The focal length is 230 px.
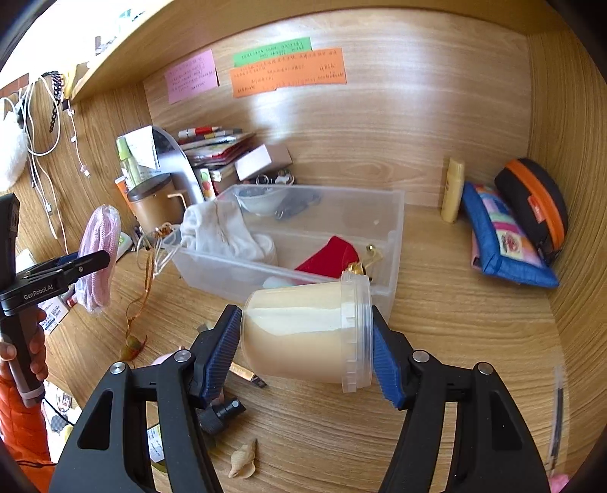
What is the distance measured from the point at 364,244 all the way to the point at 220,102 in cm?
37.6

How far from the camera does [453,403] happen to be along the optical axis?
13.2 centimetres

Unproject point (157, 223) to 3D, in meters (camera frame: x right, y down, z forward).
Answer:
(-0.241, -0.049, 0.343)

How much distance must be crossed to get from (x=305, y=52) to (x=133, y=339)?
464 mm

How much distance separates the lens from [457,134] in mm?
269

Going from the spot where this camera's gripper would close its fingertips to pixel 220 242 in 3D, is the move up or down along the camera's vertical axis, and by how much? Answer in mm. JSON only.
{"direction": "up", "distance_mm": 46}

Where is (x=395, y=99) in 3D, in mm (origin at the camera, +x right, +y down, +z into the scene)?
(145, -230, 279)

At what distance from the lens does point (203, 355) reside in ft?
0.242

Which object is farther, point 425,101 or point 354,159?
point 354,159

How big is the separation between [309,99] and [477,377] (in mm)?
401

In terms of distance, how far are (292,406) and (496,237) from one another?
0.870 ft

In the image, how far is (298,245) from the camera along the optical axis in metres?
0.327

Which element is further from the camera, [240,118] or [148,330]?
[240,118]

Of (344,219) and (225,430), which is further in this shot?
(344,219)

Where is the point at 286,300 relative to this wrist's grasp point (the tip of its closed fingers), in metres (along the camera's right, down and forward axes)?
(-0.007, -0.012, -0.014)

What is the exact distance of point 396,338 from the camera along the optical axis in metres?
0.085

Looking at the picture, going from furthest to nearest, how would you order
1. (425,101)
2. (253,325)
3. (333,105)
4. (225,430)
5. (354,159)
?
(354,159), (333,105), (425,101), (225,430), (253,325)

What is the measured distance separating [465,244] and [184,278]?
394mm

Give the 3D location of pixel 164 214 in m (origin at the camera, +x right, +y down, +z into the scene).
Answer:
(-0.228, -0.062, 0.344)

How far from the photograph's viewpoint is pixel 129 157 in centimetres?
32.8

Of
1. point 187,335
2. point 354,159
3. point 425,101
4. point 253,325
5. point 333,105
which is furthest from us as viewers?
point 354,159

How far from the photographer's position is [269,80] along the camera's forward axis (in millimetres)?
319

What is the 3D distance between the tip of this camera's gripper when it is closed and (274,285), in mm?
70

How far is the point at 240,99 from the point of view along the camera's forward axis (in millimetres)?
357

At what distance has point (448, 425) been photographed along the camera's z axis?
0.386ft

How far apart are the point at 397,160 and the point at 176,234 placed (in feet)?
1.132

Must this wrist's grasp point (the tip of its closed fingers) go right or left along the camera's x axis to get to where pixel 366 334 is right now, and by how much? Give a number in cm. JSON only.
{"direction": "right", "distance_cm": 2.8}
